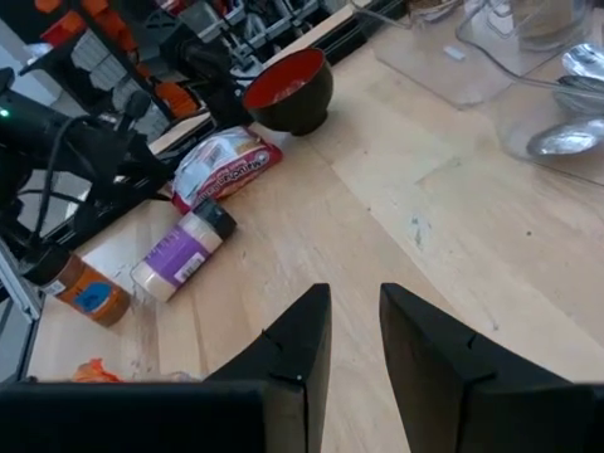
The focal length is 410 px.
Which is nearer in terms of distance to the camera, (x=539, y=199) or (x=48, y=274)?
(x=539, y=199)

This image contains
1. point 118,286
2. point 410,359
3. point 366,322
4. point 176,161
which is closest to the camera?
point 410,359

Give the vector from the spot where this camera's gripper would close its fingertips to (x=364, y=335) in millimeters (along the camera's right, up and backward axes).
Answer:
(30, -58, -177)

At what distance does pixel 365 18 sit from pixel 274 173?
0.308 m

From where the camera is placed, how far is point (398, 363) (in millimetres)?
89

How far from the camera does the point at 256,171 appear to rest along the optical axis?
0.493 meters

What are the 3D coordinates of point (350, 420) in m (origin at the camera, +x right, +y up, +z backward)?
(0.030, -0.121, -0.251)

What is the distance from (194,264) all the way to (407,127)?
258 mm

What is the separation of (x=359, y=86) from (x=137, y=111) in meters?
0.270

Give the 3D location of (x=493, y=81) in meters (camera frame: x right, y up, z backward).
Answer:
(0.187, 0.142, -0.390)

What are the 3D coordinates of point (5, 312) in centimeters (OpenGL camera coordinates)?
(-43.6, -12.7, -60.6)

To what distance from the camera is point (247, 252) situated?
0.412m

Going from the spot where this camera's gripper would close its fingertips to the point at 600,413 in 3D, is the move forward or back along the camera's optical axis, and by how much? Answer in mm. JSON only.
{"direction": "back", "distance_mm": 75}

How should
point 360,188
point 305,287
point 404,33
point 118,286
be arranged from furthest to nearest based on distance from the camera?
point 404,33 > point 118,286 > point 360,188 > point 305,287

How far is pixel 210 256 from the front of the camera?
1.442 feet

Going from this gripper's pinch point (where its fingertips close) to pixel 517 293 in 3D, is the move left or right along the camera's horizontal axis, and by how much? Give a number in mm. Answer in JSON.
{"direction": "right", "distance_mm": 121}

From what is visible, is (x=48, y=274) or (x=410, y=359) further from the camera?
(x=48, y=274)

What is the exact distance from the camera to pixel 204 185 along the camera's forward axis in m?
0.474

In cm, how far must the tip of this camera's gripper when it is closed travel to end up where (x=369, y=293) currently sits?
20.4

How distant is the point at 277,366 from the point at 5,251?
643mm

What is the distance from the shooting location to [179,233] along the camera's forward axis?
413mm

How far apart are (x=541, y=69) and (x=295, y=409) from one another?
42.2cm

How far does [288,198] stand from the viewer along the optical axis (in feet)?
1.440

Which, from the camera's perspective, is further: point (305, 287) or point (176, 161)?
point (176, 161)

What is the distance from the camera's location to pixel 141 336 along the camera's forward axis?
41.1cm

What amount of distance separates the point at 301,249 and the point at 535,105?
24.0 cm

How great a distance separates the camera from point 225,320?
36.5cm
